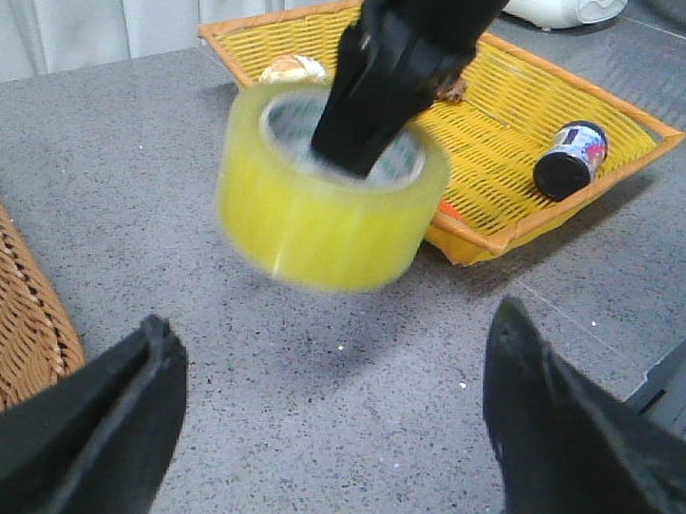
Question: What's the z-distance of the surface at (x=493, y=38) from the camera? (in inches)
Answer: Roughly 25.3 inches

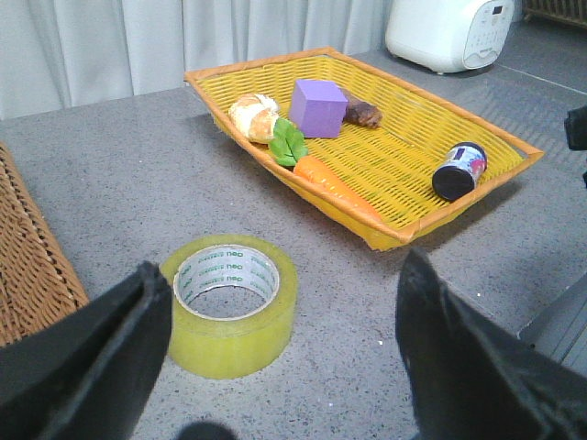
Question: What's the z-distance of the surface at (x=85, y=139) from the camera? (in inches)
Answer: Roughly 24.1 inches

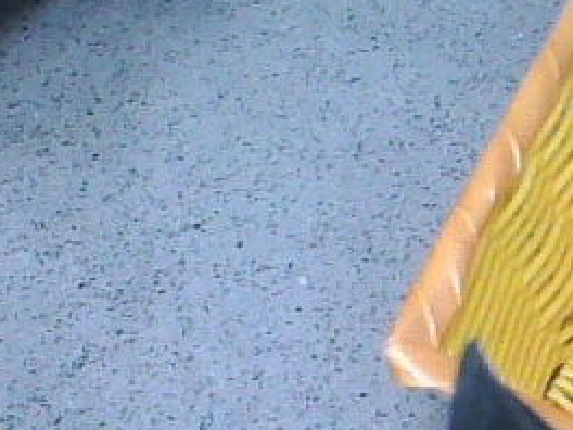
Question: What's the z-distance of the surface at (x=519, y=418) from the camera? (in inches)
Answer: Roughly 4.1 inches

